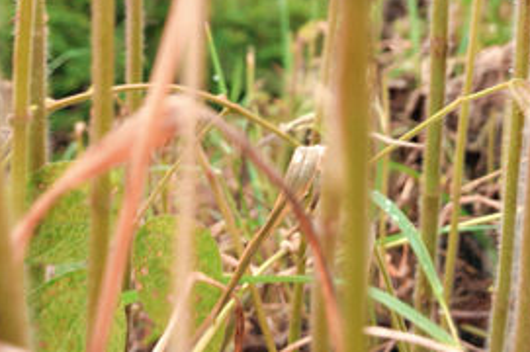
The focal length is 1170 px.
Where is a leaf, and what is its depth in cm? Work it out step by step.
Pixel: (161, 272)
Edge pixels: (151, 220), (208, 349)
Span in the image = √((208 - 151)² + (349 - 220)²) = 141 px
True span ≈ 7.3 cm
Distance from the camera = focal length · true span / span in the image = 1170 · 7.3 / 141 = 60.6 cm
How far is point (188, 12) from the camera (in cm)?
39.1
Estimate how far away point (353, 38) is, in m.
0.36
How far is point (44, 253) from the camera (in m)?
0.60
